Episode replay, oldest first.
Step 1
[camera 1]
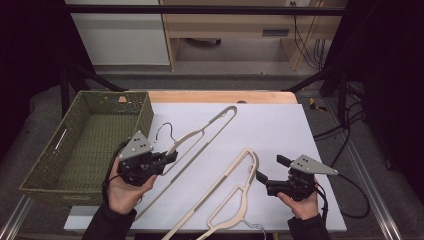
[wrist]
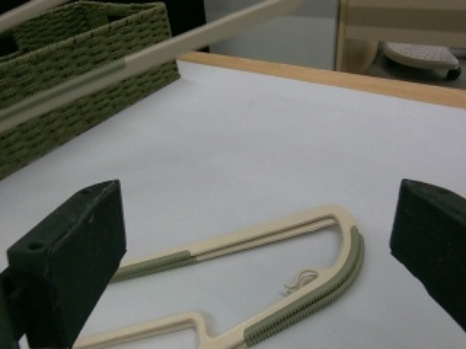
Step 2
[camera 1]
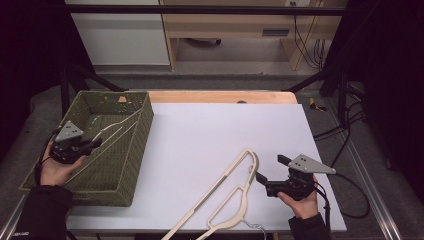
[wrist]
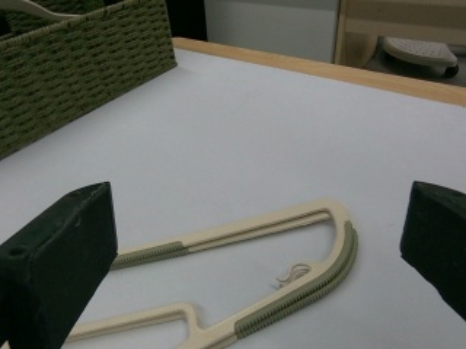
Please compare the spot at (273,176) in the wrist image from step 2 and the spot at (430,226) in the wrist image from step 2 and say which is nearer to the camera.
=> spot at (430,226) in the wrist image from step 2
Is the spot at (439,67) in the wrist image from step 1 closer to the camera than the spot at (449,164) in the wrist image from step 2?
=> no
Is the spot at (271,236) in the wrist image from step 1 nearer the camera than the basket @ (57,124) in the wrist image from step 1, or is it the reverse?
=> spot at (271,236) in the wrist image from step 1
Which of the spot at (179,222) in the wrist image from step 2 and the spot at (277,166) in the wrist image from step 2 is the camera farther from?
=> spot at (277,166) in the wrist image from step 2
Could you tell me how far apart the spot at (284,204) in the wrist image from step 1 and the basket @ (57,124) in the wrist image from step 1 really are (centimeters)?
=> 32.2
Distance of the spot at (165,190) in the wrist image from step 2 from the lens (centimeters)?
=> 31.5
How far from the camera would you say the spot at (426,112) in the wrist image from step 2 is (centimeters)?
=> 36.7
